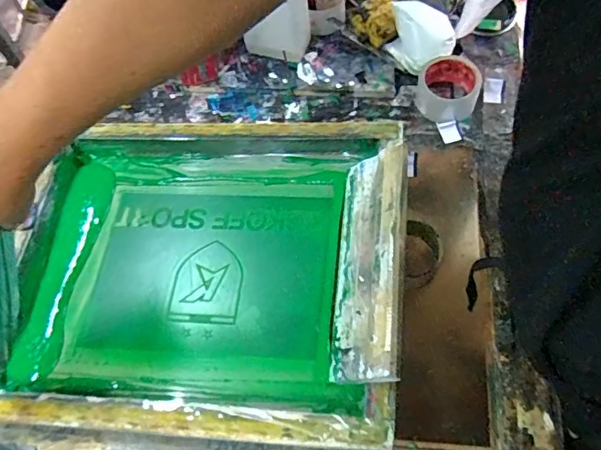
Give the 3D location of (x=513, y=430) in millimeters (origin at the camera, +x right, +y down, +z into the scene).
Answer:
(246, 237, 553)

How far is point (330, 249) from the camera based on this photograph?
642 mm

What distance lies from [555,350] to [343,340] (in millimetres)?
265

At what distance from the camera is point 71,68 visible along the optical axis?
0.341 metres

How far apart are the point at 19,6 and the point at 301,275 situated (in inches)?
75.62

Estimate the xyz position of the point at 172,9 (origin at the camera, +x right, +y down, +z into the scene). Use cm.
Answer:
(-8.2, -13.9, 32.4)

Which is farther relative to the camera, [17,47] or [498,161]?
[17,47]

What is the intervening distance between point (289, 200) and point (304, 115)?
0.588 ft

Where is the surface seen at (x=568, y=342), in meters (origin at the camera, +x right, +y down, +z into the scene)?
(0.321, 0.140, 0.569)

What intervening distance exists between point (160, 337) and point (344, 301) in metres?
0.236

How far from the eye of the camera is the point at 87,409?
1.811ft

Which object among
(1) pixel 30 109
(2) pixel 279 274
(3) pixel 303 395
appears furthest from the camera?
(2) pixel 279 274

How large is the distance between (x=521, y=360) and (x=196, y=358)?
393 mm

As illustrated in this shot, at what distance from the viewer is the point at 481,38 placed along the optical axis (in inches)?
32.80

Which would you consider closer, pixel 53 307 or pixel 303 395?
pixel 303 395

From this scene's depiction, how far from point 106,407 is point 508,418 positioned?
451 millimetres

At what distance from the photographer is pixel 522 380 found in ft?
1.887

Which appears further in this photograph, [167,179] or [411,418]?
[167,179]

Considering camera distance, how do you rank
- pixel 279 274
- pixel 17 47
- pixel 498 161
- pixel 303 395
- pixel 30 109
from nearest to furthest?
pixel 30 109, pixel 303 395, pixel 279 274, pixel 498 161, pixel 17 47

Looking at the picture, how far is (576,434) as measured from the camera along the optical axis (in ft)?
1.743

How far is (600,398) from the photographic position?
0.533 m

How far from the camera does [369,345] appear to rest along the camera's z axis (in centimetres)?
50.0

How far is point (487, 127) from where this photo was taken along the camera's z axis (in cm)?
74.9
